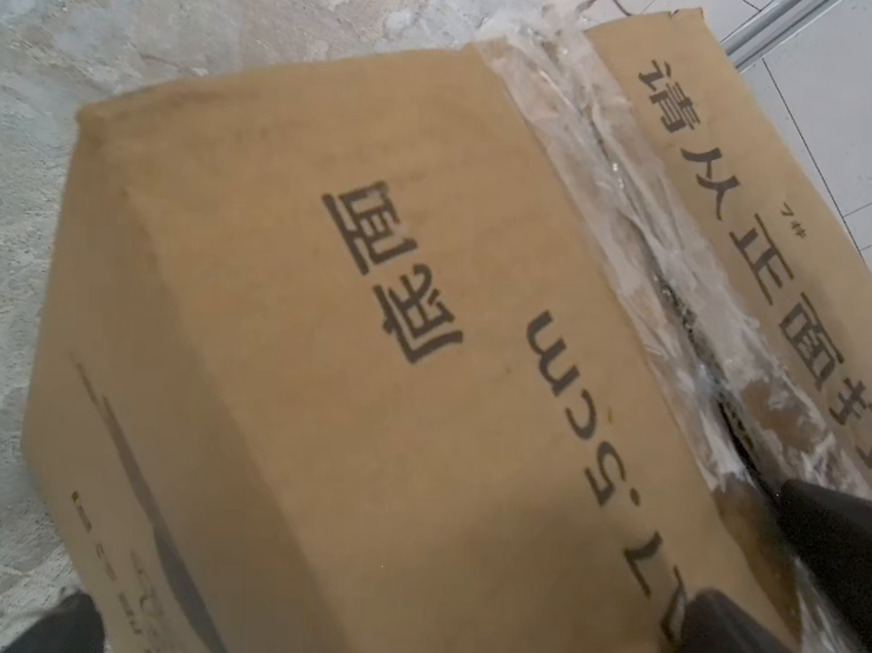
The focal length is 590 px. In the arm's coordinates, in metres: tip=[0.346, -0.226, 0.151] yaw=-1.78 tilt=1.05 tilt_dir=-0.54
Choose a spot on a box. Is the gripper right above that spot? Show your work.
Box: at (395, 501)
Going straight down, the gripper lands at: (383, 628)
Error right in the image ≈ -0.014 m (as if seen from straight overhead; perspective puts the point's pixel right of the landing spot)
Error up in the image ≈ 0.012 m
Image right, in the arm's axes = (cos(yaw), sin(yaw)) = (cos(-1.78), sin(-1.78)) = (-0.208, -0.978)
Image up, in the arm's axes = (-sin(yaw), cos(yaw)) = (0.978, -0.208)
Move = error right × image right + error up × image up = -0.014 × (-0.208, -0.978) + 0.012 × (0.978, -0.208) = (0.015, 0.011) m
New position = tip + move = (0.346, -0.226) + (0.015, 0.011) = (0.361, -0.215) m
Distance to move = √(0.015² + 0.011²) = 0.019 m
Lined up (within 0.02 m)? 0.019 < 0.02, so yes
